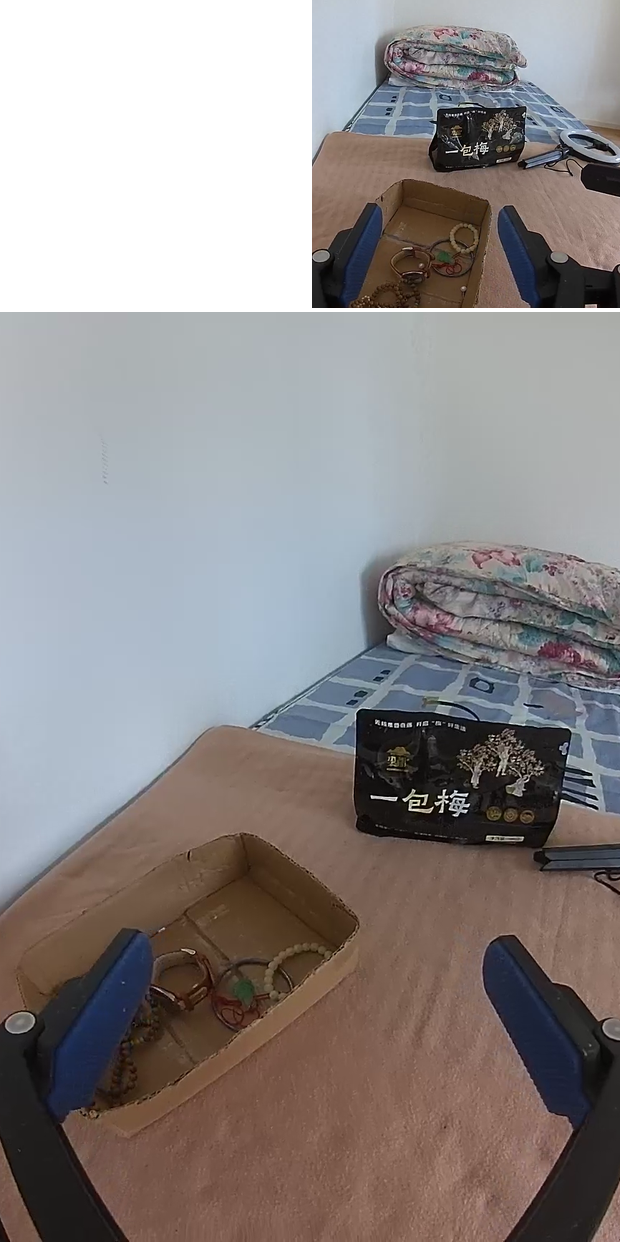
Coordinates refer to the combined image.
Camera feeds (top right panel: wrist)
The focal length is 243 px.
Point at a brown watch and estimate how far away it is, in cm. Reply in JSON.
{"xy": [410, 263], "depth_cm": 33.5}
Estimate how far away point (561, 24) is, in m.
1.496
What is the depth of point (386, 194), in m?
0.390
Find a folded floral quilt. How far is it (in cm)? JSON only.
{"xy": [453, 57], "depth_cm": 118.5}
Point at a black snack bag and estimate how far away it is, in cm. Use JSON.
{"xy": [479, 143], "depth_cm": 56.9}
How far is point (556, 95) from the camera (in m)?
1.783
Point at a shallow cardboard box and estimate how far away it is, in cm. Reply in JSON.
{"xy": [479, 214], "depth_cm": 40.5}
